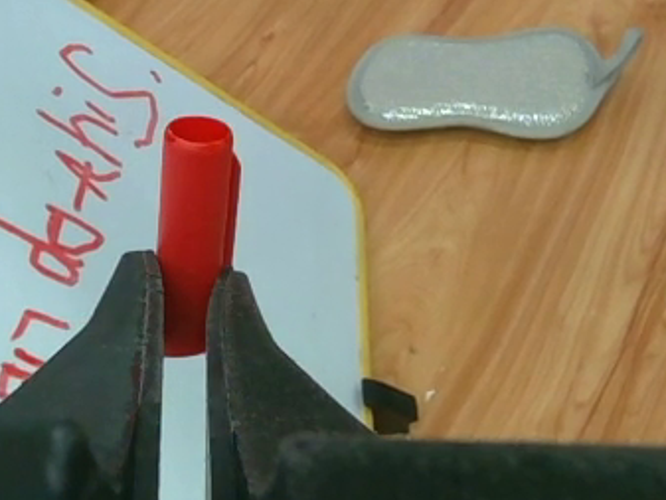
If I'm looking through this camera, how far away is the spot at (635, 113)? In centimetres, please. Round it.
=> around 53 cm
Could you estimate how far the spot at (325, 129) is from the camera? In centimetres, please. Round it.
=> around 56 cm
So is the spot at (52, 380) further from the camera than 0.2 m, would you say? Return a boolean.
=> false
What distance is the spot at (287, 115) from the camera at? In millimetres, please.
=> around 577 mm
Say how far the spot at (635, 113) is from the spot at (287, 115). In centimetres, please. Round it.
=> around 21 cm
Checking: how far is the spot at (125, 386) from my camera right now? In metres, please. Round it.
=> around 0.09 m
